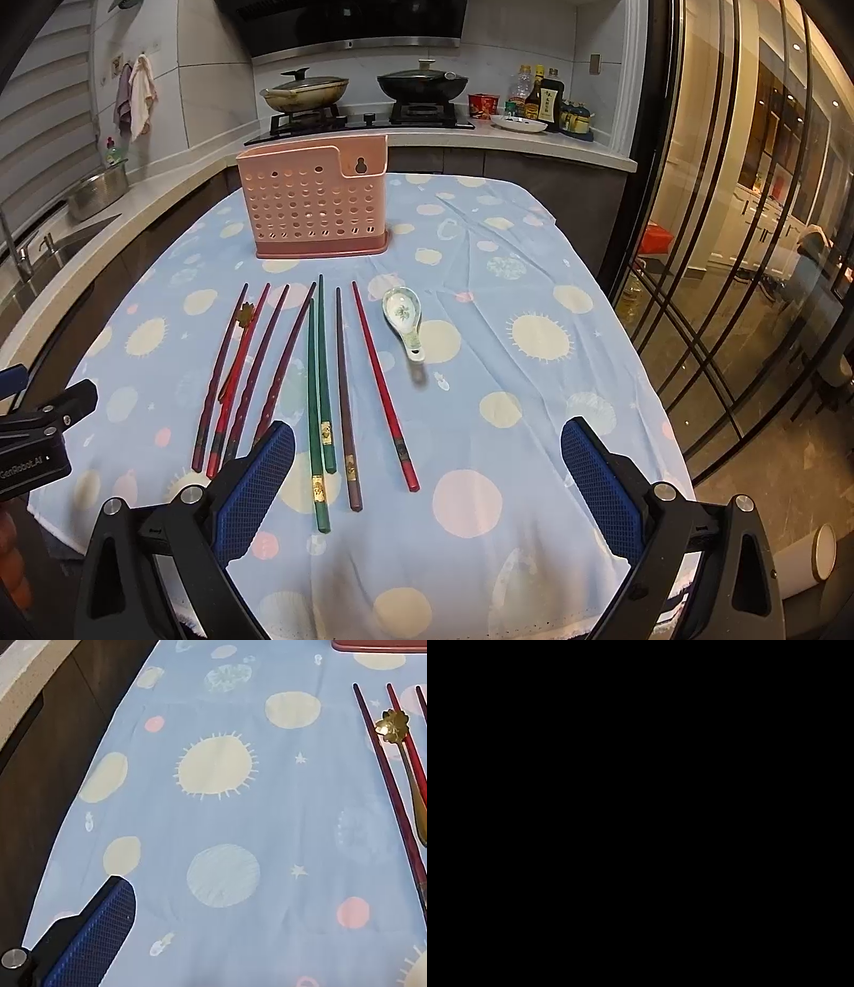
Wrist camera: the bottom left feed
Give an estimate of the distance between the small gold spoon seen at <405, 770> and the point at <193, 654>.
11.2 inches
For my depth test, please say which of the point at <285, 695> and the small gold spoon seen at <405, 770> is the farther object.
the point at <285, 695>
Is it the point at <230, 918> or the point at <410, 691> that's farther from the camera?
the point at <410, 691>
Compute the depth of the point at <301, 840> in camera coordinates.
9.9 inches
